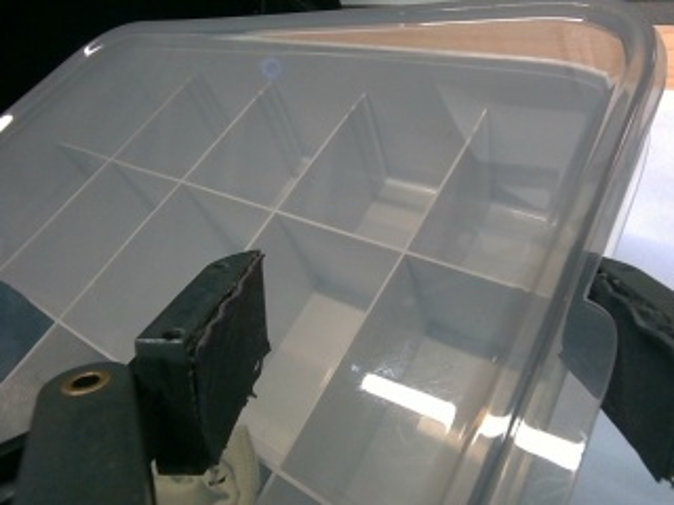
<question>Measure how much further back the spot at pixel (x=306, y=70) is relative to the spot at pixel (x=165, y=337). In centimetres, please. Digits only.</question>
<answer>16.0</answer>
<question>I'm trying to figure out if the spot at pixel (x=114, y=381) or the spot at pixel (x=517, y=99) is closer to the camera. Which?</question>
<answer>spot at pixel (x=114, y=381)</answer>
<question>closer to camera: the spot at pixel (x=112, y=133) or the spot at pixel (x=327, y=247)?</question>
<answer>spot at pixel (x=327, y=247)</answer>
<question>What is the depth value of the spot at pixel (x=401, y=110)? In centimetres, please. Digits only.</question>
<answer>21.2</answer>
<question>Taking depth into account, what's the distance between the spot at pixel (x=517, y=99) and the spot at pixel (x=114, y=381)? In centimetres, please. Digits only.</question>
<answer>16.5</answer>
